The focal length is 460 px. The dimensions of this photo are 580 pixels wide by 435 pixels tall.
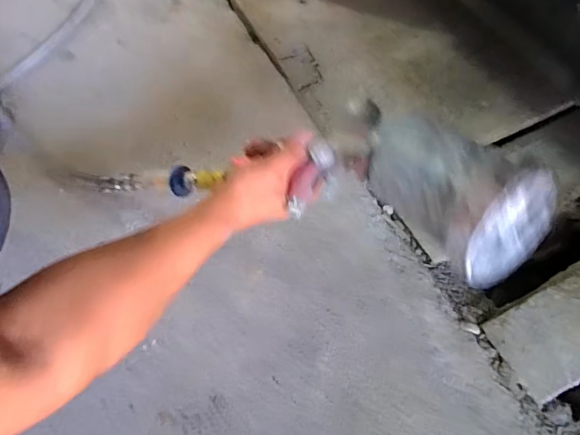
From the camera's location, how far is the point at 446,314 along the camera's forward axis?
0.549m

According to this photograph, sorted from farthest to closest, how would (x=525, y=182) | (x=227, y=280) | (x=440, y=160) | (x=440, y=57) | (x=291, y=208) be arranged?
(x=440, y=57) → (x=227, y=280) → (x=291, y=208) → (x=440, y=160) → (x=525, y=182)

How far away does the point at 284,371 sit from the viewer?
513 mm

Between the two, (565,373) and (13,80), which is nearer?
(565,373)

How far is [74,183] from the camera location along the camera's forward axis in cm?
64.1

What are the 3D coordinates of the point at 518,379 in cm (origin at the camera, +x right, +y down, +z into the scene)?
(25.6, 18.1, 51.8)

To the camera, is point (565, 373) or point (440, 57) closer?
point (565, 373)

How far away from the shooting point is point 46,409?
1.038ft

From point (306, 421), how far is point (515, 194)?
31.6 cm

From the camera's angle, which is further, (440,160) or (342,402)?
(342,402)

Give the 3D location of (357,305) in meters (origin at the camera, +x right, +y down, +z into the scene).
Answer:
(0.080, 0.104, 0.546)

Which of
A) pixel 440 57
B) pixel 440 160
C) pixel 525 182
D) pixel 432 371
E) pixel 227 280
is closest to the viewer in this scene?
pixel 525 182

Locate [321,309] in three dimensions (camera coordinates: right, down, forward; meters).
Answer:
(0.037, 0.109, 0.547)

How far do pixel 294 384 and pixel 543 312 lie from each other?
12.05 inches

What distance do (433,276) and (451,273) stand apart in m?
0.024

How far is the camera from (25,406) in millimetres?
300

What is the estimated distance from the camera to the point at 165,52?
81.1 cm

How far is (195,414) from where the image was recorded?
49.7 centimetres

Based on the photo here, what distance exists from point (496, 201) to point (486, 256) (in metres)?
0.049

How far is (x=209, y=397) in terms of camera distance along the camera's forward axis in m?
0.505

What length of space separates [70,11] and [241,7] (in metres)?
0.313

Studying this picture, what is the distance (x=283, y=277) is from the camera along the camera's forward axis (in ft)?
1.870

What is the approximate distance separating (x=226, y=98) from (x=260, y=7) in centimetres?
20.9
